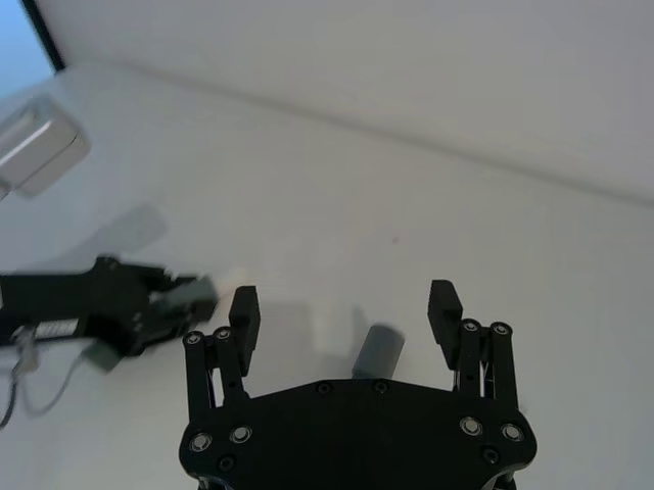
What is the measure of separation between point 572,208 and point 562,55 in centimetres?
16.4

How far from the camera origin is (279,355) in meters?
0.326

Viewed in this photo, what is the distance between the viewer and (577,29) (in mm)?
365

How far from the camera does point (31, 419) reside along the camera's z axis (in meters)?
0.303

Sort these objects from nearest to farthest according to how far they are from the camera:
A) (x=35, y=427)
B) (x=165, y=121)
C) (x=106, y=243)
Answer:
(x=35, y=427), (x=106, y=243), (x=165, y=121)

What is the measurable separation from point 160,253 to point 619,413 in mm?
416

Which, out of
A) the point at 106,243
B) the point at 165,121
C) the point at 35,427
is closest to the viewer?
the point at 35,427

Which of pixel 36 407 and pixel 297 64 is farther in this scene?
pixel 297 64

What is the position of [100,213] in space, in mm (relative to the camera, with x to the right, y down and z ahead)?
(-257, -34, 448)

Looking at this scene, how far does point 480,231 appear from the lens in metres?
0.425

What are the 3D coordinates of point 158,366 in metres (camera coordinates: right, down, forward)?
(-0.139, 0.100, 0.326)

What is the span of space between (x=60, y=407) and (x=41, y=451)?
3.1 centimetres

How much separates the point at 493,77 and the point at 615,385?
318 mm

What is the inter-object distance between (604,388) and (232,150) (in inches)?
18.61

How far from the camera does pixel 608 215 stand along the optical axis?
1.448ft

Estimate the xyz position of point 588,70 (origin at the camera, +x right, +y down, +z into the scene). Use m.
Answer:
(0.252, -0.169, 0.387)

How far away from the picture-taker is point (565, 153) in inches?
18.05

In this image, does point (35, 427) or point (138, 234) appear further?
point (138, 234)

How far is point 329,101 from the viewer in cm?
54.7

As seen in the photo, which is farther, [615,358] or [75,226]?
[75,226]

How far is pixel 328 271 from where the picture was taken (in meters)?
0.387

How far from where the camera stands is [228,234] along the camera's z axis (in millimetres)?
423

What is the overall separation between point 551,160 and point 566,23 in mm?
155
